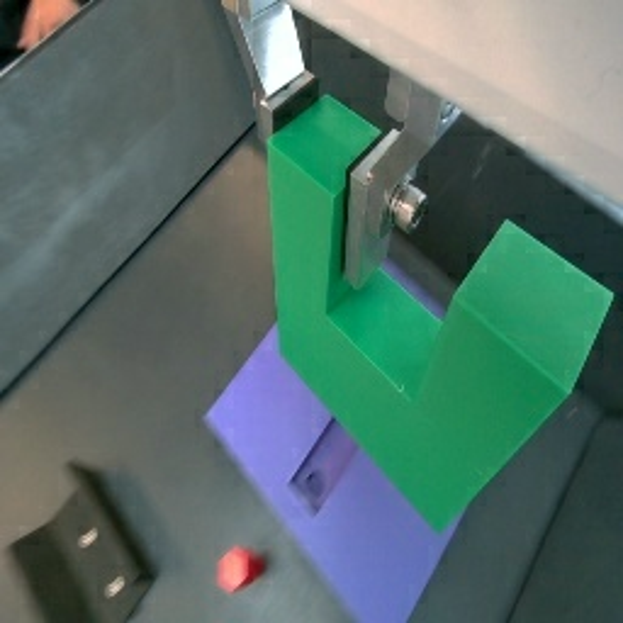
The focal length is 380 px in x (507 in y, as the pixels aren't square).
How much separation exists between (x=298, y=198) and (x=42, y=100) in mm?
490

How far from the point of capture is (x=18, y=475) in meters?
0.434

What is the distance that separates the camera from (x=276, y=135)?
129 mm

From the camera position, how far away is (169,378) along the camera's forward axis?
18.16 inches

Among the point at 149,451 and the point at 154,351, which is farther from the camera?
the point at 154,351

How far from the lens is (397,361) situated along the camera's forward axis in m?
0.142

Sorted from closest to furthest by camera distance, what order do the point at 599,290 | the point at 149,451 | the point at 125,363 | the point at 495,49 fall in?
the point at 495,49 < the point at 599,290 < the point at 149,451 < the point at 125,363

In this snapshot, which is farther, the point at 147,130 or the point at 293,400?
the point at 147,130

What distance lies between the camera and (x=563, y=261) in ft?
0.341

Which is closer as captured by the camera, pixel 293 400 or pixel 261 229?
pixel 293 400

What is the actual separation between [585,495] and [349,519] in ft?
0.781

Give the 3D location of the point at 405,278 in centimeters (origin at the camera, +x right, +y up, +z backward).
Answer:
(11.2, 2.7, -42.3)

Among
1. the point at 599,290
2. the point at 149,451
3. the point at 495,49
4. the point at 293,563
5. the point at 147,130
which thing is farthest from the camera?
the point at 147,130

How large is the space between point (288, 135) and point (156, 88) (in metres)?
0.479

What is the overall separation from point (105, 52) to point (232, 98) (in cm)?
17.1

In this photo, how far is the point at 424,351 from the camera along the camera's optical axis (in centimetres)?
14.3

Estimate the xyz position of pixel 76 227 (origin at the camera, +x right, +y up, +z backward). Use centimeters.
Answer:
(-29.5, 8.1, -48.7)

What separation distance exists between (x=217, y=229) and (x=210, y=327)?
11.3 cm

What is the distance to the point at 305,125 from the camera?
0.131m

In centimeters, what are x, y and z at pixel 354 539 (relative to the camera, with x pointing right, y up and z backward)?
(4.4, -15.3, -33.8)

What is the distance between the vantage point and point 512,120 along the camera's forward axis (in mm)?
65

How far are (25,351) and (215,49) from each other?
0.401 meters

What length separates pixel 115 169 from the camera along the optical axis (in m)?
0.505
